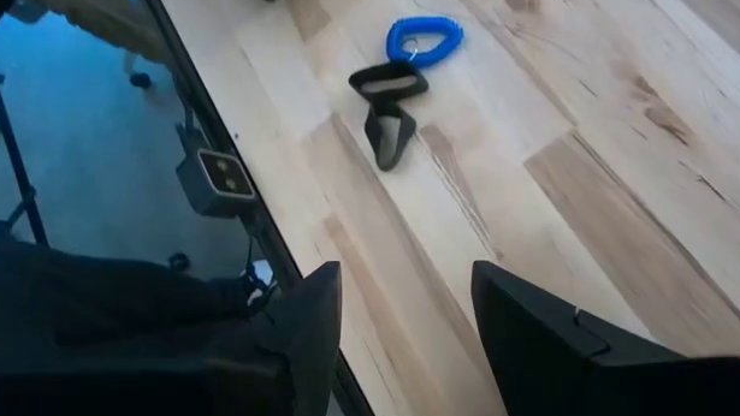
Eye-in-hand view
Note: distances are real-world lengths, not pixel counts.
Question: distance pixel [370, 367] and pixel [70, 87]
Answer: 2.161 metres.

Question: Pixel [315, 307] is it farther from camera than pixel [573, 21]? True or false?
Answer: False.

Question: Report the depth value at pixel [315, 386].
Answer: 0.076 metres.

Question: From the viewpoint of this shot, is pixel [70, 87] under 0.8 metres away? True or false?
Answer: False.

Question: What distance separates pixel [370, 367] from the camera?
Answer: 0.286 metres.

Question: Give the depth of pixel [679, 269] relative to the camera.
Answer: 0.222 metres.

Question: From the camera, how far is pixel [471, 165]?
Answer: 0.273 metres.

